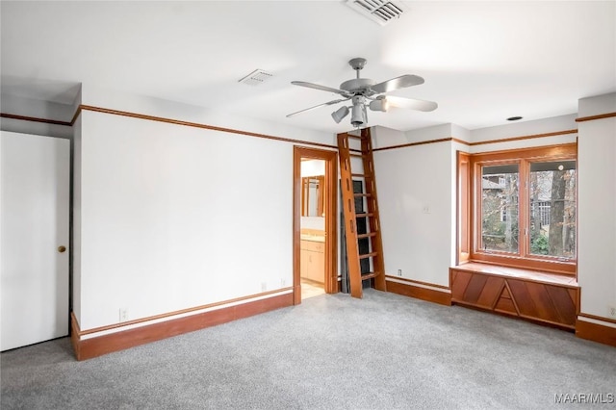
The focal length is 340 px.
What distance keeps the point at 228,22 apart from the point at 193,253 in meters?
2.41

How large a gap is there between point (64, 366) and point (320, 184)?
170 inches

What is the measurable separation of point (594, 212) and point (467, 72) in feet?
6.59

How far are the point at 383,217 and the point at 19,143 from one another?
454 cm

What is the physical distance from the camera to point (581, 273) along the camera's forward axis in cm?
344

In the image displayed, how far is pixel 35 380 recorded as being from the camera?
8.51 ft

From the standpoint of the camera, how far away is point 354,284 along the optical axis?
494 cm

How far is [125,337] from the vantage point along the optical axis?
318 centimetres

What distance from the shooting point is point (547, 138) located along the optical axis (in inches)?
164

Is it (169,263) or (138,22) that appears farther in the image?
(169,263)

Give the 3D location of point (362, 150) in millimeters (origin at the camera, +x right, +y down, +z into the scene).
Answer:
(884, -884, 5496)

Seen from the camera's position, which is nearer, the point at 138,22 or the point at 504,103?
the point at 138,22

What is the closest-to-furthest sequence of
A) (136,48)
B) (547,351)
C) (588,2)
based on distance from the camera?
(588,2) → (136,48) → (547,351)

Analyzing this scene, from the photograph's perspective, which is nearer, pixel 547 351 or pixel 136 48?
pixel 136 48

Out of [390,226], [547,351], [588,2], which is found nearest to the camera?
[588,2]

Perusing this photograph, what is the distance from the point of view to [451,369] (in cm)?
278

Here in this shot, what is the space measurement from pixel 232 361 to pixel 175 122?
2.38m

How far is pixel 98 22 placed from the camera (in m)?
2.01

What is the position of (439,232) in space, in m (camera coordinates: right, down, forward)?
(1.80, 0.38, 4.64)

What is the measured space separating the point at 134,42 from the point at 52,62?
820 millimetres

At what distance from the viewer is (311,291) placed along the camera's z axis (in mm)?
5242

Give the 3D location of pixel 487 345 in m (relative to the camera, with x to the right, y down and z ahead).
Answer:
(1.72, 1.35, 3.24)

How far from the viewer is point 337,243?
17.0 feet
